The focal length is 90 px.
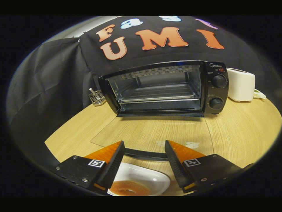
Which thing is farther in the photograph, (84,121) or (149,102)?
(84,121)

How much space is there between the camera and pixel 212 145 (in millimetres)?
153

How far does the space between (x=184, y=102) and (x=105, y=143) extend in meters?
0.280

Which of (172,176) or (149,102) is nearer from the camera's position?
(172,176)

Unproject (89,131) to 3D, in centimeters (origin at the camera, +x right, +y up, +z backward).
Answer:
(-21.9, -12.0, -34.3)

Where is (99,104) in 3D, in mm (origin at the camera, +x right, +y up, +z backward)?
(-304, 17, -639)

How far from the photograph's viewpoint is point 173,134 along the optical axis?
0.765ft

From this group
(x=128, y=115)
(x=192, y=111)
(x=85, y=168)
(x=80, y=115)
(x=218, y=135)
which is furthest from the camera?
(x=80, y=115)

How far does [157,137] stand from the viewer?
241 mm

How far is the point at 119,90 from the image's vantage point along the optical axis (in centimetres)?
37.4

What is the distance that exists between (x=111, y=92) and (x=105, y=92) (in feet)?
0.080

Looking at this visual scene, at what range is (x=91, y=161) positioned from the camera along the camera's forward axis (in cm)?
7.0

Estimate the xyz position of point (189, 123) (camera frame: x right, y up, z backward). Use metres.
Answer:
(0.144, -0.060, -0.250)

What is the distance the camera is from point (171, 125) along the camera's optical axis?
0.874 ft

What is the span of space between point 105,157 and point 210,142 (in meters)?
0.222

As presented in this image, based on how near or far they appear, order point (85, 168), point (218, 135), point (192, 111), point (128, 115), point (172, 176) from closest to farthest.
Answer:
point (85, 168), point (172, 176), point (218, 135), point (192, 111), point (128, 115)

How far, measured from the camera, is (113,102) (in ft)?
1.182

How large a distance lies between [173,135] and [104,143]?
20.6cm

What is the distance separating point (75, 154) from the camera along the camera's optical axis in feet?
0.712

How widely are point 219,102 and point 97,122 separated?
47.5cm

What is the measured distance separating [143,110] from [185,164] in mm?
280

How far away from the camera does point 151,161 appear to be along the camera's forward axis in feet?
0.561

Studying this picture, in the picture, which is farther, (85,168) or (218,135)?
(218,135)
